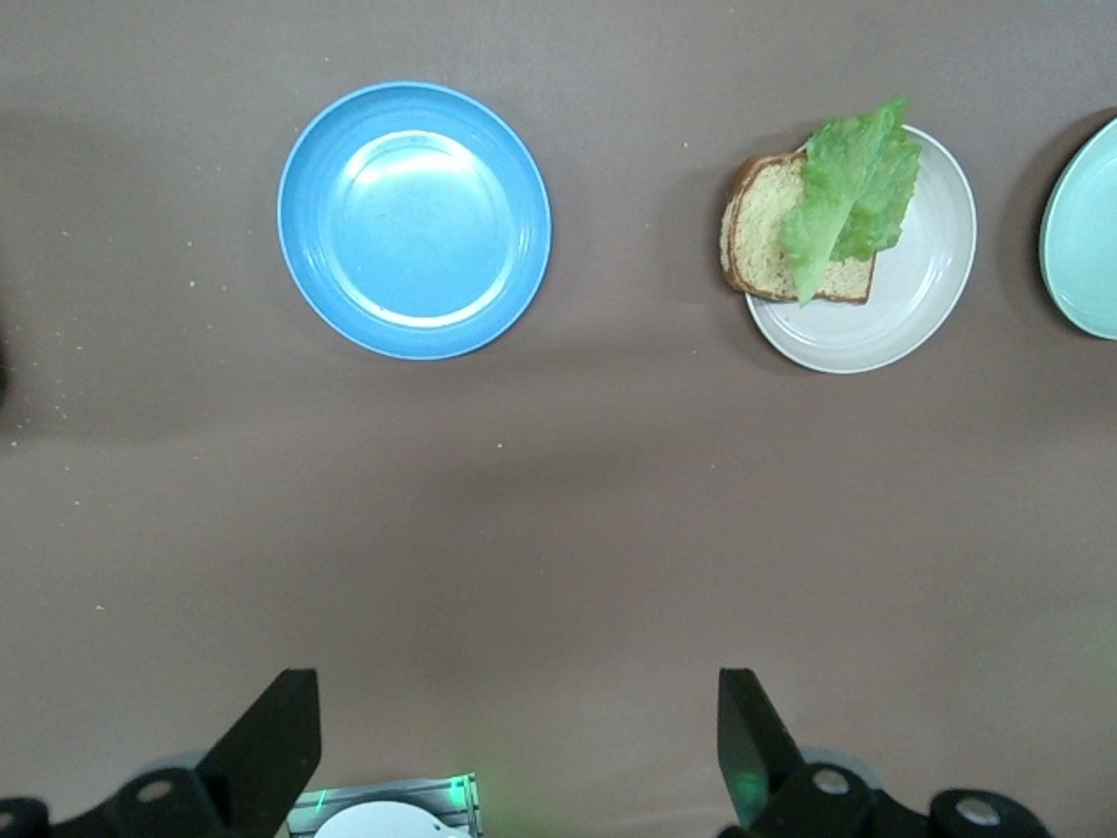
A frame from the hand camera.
Q1. Would the blue plate located at <414, 219> go between two walls 0.28 meters apart? Answer yes or no.
A1. Yes

Q2. Kindly provide the distance between the green lettuce leaf located at <850, 191> and the beige plate located at <911, 313>. Use meters.
A2. 0.146 meters

